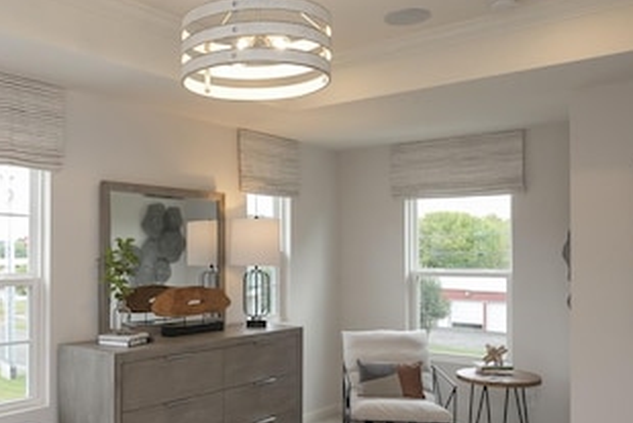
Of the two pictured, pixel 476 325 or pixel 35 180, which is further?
pixel 476 325

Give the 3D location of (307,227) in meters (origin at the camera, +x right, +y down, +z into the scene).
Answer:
(-0.10, 0.14, 5.74)

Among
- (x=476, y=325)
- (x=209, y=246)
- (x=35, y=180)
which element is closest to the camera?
(x=35, y=180)

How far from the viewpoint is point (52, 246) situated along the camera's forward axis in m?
3.57

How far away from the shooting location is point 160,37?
11.4 feet

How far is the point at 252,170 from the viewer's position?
499 cm

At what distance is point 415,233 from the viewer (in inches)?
231

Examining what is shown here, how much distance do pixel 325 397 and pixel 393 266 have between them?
4.08 ft

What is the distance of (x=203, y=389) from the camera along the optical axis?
12.7 ft

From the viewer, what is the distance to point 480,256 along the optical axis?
5.57 metres

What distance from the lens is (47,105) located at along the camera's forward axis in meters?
3.50

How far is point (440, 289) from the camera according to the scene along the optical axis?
572cm

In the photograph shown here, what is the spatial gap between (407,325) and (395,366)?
87cm

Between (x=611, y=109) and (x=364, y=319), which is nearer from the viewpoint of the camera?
(x=611, y=109)

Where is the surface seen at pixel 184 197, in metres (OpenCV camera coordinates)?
(-0.87, -0.09, 4.39)

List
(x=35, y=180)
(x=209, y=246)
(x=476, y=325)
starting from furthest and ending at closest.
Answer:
(x=476, y=325), (x=209, y=246), (x=35, y=180)

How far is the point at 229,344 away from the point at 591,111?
2414 millimetres

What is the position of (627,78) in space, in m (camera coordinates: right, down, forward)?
(1.59, -0.69, 3.89)

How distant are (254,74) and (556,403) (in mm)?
3758

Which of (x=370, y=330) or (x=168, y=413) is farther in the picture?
(x=370, y=330)

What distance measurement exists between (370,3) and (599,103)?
1466 mm

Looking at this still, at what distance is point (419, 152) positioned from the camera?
18.8 ft

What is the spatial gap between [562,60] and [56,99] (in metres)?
2.58
